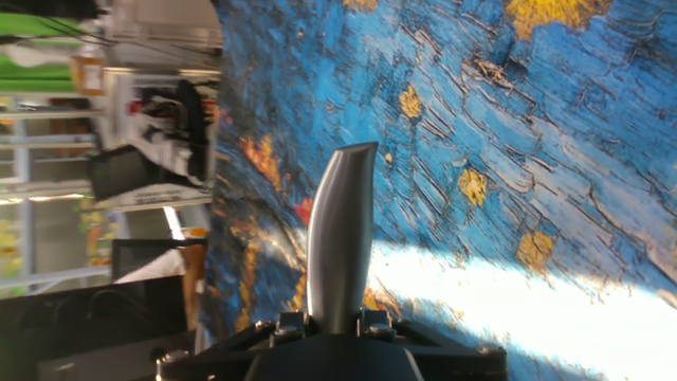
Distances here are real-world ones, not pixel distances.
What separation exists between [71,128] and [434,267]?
4.568 meters

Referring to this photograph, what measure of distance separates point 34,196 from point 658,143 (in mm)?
4421

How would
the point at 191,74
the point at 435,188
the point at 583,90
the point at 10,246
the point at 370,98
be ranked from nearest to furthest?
the point at 583,90 → the point at 435,188 → the point at 370,98 → the point at 191,74 → the point at 10,246

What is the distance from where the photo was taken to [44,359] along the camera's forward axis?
3.521ft

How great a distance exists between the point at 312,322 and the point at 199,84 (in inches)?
120.63

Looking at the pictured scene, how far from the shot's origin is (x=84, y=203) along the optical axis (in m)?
3.936

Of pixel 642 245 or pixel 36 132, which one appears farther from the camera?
pixel 36 132

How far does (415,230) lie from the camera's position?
1.120ft

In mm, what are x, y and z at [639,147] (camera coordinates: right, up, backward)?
(127, 16, -205)

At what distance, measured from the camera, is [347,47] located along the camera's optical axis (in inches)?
15.74

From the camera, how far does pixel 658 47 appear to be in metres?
0.196

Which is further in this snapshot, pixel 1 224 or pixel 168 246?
pixel 1 224

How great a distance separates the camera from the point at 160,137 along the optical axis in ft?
8.697

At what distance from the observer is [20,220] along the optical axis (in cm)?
369.2

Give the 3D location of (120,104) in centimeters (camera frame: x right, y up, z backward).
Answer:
(-128.6, 47.5, -278.3)

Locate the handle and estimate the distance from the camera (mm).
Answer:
[339, 233], 146 mm

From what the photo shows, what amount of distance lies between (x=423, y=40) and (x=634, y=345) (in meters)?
0.212

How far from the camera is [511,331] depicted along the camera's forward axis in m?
0.275
